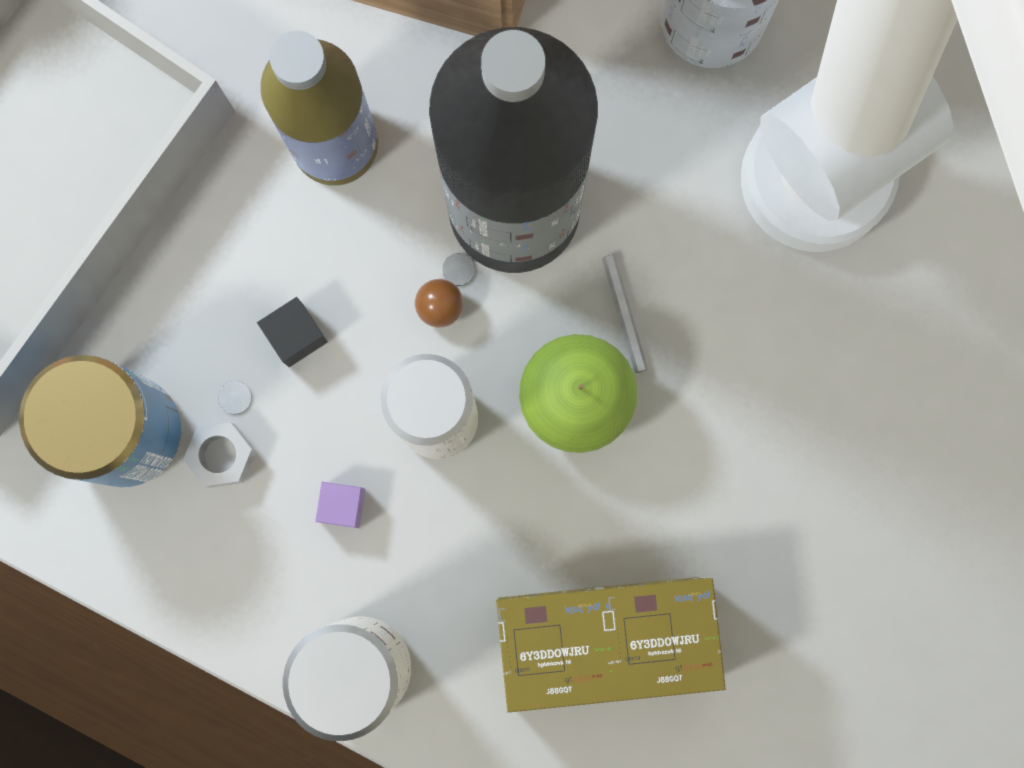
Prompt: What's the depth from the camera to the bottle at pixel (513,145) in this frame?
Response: roughly 0.771 metres

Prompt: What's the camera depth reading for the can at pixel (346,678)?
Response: roughly 0.882 metres

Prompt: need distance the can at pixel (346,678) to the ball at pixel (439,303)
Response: roughly 0.252 metres

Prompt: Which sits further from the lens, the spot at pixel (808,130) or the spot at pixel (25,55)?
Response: the spot at pixel (25,55)

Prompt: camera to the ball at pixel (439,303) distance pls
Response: roughly 0.996 metres

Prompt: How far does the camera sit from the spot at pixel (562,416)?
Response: roughly 0.955 metres

